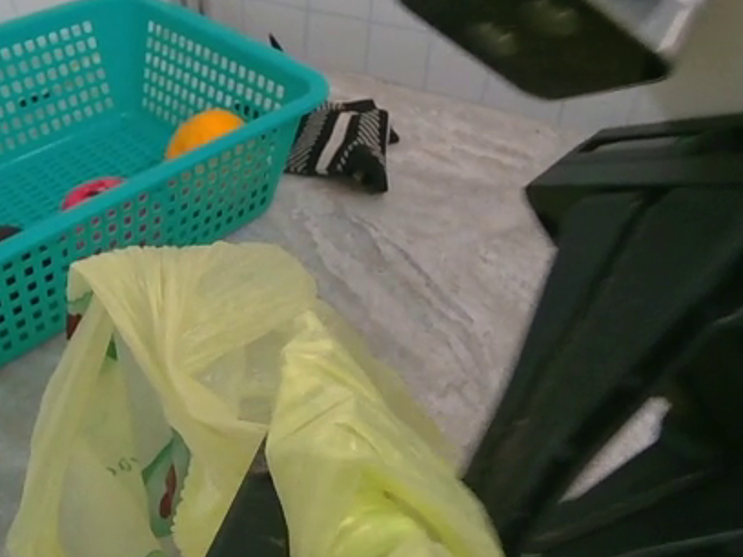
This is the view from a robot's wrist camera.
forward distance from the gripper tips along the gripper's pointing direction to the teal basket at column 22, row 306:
261 mm
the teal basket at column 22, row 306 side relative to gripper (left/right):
left
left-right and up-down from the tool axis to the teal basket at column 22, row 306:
left 154 mm and down 154 mm
